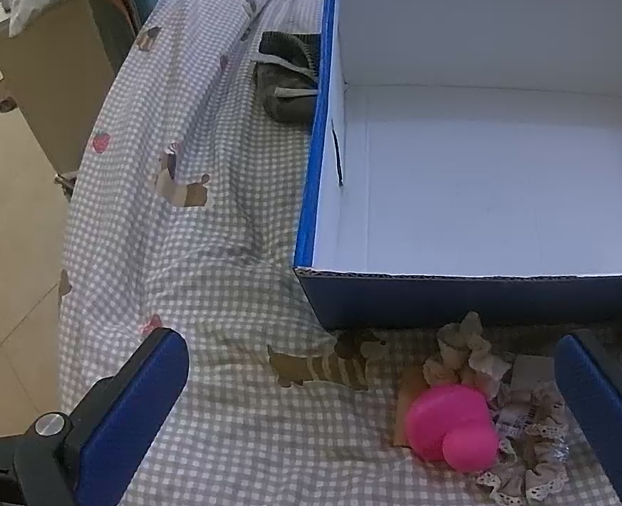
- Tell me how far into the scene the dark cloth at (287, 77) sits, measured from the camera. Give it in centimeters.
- Around 42 cm.
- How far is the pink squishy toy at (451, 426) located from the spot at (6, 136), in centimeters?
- Just about 194 cm.
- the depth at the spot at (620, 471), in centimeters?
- Around 6 cm.
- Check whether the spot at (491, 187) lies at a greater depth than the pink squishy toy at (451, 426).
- Yep
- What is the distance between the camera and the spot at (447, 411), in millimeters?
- Estimated at 203 mm.
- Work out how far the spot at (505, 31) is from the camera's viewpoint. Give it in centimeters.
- Around 29 cm.
